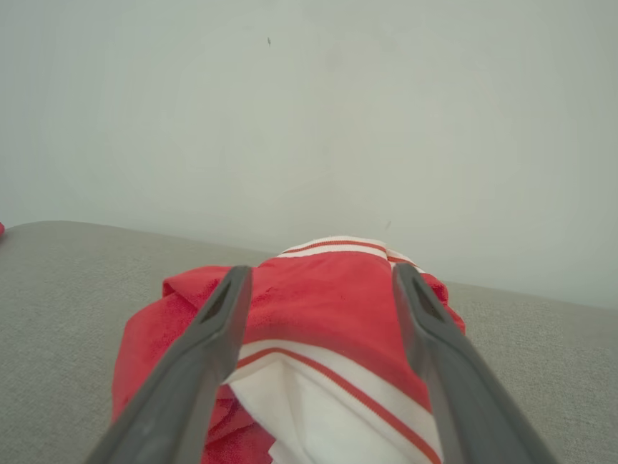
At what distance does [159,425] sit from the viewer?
0.062 meters

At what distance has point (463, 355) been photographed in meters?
0.072

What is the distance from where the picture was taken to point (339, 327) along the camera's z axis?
0.130 metres

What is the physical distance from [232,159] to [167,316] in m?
0.461

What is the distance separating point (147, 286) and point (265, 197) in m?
0.289

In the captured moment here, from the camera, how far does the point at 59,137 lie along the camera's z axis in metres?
0.738

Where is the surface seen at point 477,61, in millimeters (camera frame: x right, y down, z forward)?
(206, -207, 427)

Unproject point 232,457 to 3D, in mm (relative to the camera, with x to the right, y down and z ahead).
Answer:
(-36, 107, 158)

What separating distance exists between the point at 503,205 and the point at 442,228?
87 mm

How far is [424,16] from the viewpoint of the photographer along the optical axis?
1.422 feet

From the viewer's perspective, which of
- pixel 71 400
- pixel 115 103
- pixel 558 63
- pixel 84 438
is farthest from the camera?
pixel 115 103

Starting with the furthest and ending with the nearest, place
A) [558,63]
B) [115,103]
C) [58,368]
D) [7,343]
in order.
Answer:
[115,103]
[558,63]
[7,343]
[58,368]

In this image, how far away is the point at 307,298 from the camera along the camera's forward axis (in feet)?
0.482

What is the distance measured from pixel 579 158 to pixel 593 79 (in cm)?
9.0

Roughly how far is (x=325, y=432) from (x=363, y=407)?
0.67 inches

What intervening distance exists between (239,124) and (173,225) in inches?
10.03

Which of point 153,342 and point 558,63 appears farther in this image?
point 558,63

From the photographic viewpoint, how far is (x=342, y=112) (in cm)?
51.1

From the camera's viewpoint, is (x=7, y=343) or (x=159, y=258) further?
(x=159, y=258)

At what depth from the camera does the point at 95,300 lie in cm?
33.5

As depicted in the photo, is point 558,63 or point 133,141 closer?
point 558,63

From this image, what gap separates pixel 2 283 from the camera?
14.87 inches

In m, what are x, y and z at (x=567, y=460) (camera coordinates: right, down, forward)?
(0.144, 0.127, 0.169)
